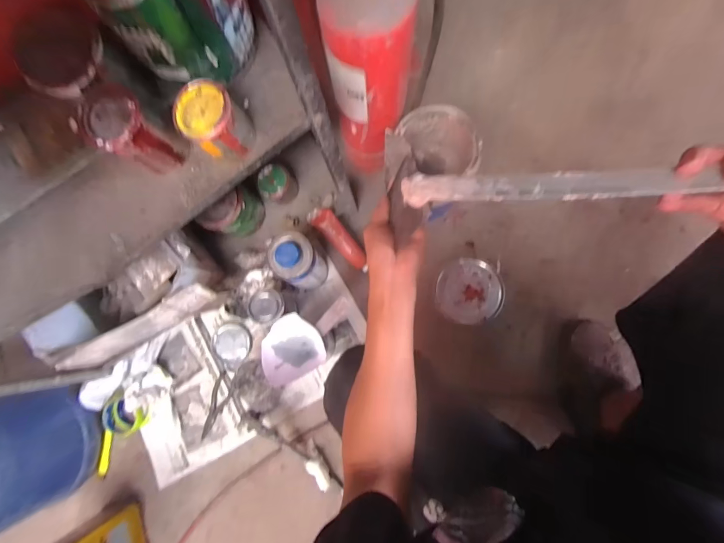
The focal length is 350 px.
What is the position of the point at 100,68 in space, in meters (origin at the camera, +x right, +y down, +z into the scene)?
(-0.300, -0.232, 0.404)

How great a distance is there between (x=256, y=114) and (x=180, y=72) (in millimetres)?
100

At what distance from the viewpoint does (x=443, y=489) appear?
46.7 cm

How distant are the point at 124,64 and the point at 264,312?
16.86 inches

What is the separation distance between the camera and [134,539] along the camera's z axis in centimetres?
70.2

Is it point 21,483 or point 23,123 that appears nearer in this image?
point 23,123

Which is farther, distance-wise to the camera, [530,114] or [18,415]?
[530,114]

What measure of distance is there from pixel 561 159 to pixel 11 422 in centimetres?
123.8

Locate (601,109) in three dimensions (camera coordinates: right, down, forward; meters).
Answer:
(0.551, -0.373, 0.811)

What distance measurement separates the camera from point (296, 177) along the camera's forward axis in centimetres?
79.4

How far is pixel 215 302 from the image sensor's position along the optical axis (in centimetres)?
84.9

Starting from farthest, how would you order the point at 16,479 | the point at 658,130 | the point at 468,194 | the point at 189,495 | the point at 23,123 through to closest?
the point at 658,130 > the point at 189,495 > the point at 16,479 > the point at 23,123 > the point at 468,194

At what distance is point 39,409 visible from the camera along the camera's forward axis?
2.246ft

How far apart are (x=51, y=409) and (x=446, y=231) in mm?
909

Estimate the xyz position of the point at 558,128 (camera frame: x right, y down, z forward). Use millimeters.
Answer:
(457, -332, 819)

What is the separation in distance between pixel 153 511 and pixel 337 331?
551 mm

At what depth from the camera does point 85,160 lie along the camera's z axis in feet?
1.669

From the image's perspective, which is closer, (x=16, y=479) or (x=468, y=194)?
(x=468, y=194)

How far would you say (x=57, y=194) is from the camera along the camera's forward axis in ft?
1.679

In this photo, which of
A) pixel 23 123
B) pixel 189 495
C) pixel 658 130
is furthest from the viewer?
pixel 658 130

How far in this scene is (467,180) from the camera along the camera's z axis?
1.320 ft

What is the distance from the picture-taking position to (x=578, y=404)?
69.6 centimetres

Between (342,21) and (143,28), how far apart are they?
0.227 metres
